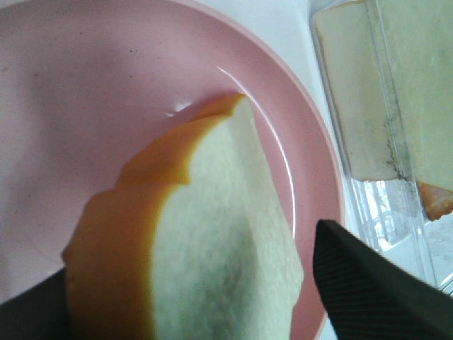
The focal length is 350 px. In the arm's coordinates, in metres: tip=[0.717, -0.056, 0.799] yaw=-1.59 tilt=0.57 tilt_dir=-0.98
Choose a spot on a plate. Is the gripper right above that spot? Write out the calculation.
Plate: at (100, 76)
Where the gripper would land: (166, 212)
Gap right in the image: about -0.031 m
Gap up in the image: about 0.062 m
Image right, in the arm's axes = (cos(yaw), sin(yaw)) = (cos(-1.59), sin(-1.59)) = (-0.019, -1.000)
Image up, in the arm's axes = (-sin(yaw), cos(yaw)) = (1.000, -0.019)
Move = gap right * image right + gap up * image up = -0.031 * (-0.019, -1.000) + 0.062 * (1.000, -0.019) = (0.063, 0.030) m
Target = tip + move = (0.717, -0.056) + (0.063, 0.030) = (0.780, -0.026) m
Distance to move = sqrt(0.063^2 + 0.030^2) = 0.070 m
Lined up (within 0.02 m)? 0.070 >= 0.02, so no
